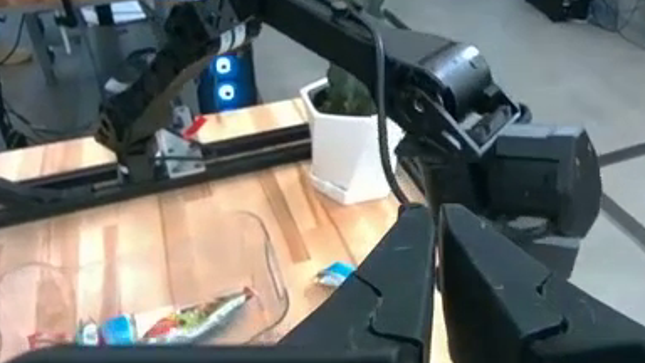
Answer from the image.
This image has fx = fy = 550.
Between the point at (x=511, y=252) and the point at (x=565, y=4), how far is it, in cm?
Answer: Approximately 373.5 centimeters.
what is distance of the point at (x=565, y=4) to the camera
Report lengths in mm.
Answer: Estimated at 3286 millimeters.
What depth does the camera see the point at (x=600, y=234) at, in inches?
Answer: Somewhere near 73.5 inches.
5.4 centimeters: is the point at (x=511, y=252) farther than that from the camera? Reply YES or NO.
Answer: YES.
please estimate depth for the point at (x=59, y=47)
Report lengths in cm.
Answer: Close to 295.1 centimeters.
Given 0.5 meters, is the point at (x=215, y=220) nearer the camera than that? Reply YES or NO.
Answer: NO.
